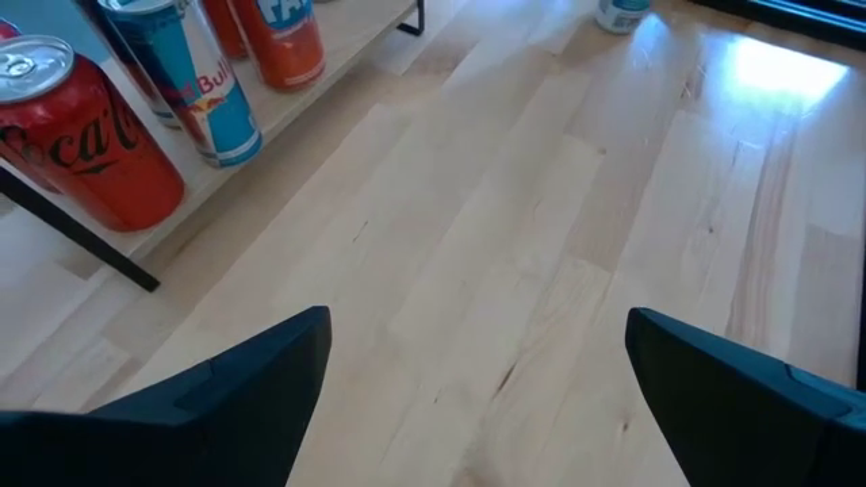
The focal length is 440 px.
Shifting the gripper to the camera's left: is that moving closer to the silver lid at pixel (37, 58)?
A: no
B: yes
B

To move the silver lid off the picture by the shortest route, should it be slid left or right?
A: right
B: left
B

